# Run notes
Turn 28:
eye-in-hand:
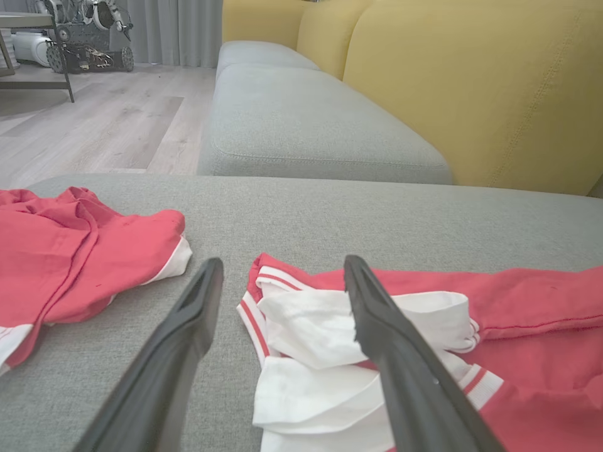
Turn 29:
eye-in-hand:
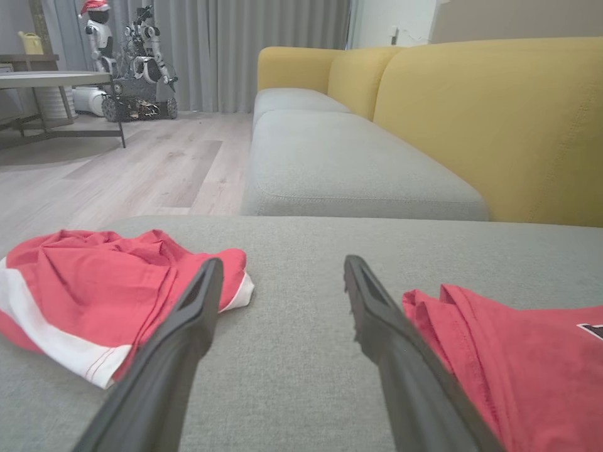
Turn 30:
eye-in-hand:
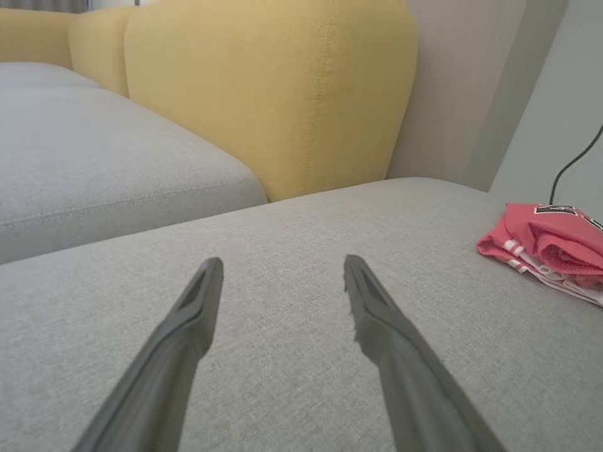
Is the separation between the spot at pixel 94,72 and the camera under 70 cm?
No
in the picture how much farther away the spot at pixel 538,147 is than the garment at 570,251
About 50.0 cm
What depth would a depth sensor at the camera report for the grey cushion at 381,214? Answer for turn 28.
About 36.9 cm
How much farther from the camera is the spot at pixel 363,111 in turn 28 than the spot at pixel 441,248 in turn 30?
55.8 cm
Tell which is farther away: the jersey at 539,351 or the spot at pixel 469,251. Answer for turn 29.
The spot at pixel 469,251
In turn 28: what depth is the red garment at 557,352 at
About 22.7 cm
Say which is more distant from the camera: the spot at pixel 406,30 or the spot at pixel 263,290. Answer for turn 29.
The spot at pixel 406,30
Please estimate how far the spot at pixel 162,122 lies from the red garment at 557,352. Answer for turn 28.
About 186.9 cm
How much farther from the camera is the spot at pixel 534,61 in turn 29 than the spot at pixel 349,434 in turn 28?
54.3 cm
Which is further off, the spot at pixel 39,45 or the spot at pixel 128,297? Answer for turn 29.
The spot at pixel 39,45
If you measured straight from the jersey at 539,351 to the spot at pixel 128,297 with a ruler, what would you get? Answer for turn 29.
About 31.7 cm
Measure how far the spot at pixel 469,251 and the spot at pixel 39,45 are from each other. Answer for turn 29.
About 329.3 cm
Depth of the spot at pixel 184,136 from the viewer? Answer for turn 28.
About 155.1 cm
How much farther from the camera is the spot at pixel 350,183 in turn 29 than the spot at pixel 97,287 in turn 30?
48.8 cm
